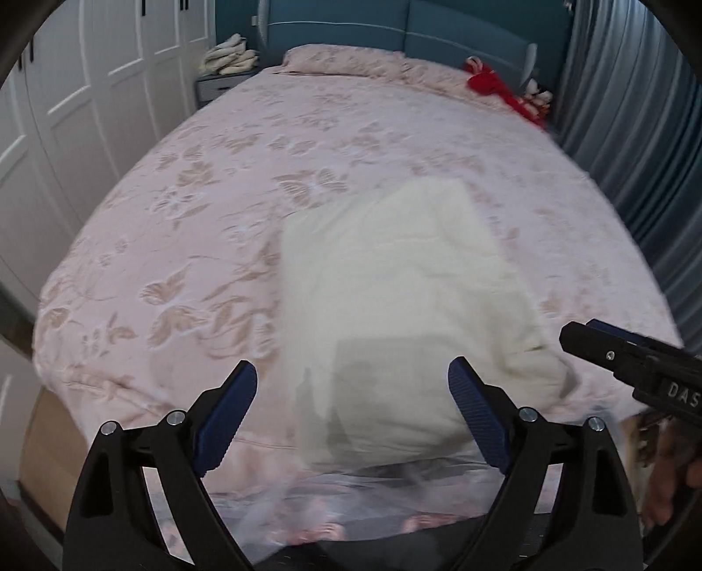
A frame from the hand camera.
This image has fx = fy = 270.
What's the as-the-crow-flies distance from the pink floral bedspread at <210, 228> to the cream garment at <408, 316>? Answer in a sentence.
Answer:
In the real scene, the pink floral bedspread at <210, 228> and the cream garment at <408, 316> are separated by 35.1 cm, point to point.
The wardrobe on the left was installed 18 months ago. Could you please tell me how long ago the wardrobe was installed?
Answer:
18 months ago.
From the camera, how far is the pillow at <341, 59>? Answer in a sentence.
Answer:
The depth of the pillow at <341, 59> is 106.7 cm.
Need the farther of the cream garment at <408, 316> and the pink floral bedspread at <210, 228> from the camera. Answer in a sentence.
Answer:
Of the two, the cream garment at <408, 316> and the pink floral bedspread at <210, 228>, the farther is the pink floral bedspread.
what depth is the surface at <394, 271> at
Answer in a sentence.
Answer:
The range from the camera to the surface at <394, 271> is 21.0 cm.
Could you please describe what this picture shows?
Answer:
A bedroom is seen from above a black gripper, with a cream cloth spread on a pink floral bedspread, white wardrobes on the left and a curtain on the right.
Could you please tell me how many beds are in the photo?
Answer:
There is one bed in the photo.
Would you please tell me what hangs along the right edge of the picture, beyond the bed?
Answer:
It is a long blue-grey curtain.
